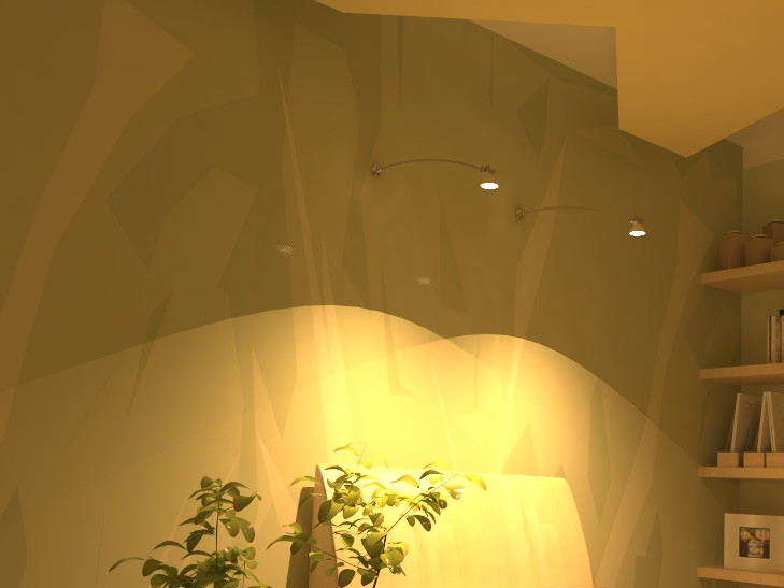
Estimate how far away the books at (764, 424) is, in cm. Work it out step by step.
Edge pixels: (763, 393), (763, 452)
Actual size ≈ 23.6 cm
Size in pixels = 452 − 393 = 59 px
Focal length ≈ 950 px
Distance = focal length × actual size / size in pixels = 950 × 23.6 / 59 = 380.0 cm
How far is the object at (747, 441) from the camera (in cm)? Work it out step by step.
Edge pixels: (757, 406), (727, 467)
Actual size ≈ 27.9 cm
Size in pixels = √((757 − 727)² + (467 − 406)²) = 68 px
Distance = focal length × actual size / size in pixels = 950 × 27.9 / 68 = 389.8 cm
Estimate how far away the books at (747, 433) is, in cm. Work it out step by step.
Edge pixels: (752, 395), (742, 464)
Actual size ≈ 28.6 cm
Size in pixels = √((752 − 742)² + (464 − 395)²) = 70 px
Distance = focal length × actual size / size in pixels = 950 × 28.6 / 70 = 388.1 cm
